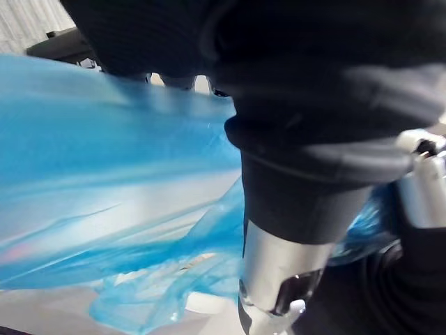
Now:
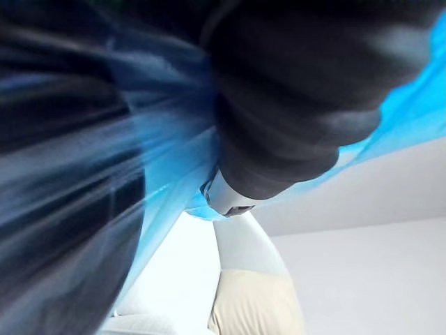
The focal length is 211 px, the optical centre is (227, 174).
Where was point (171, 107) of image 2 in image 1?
moved
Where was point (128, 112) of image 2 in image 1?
moved
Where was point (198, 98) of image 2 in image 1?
moved
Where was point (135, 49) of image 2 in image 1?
moved
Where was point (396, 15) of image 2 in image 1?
on the gripper
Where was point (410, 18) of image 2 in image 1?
on the gripper
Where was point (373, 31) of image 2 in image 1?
on the gripper
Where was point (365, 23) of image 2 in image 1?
on the gripper
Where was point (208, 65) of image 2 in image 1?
moved
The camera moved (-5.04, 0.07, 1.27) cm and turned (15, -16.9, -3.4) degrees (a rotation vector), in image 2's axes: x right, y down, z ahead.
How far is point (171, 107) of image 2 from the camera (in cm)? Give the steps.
Same point in image 1: it moved, so can't triangulate
Estimated depth ≈ 8.5 cm
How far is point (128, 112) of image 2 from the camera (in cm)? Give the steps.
Same point in image 1: it moved, so can't triangulate
Estimated depth ≈ 8.3 cm
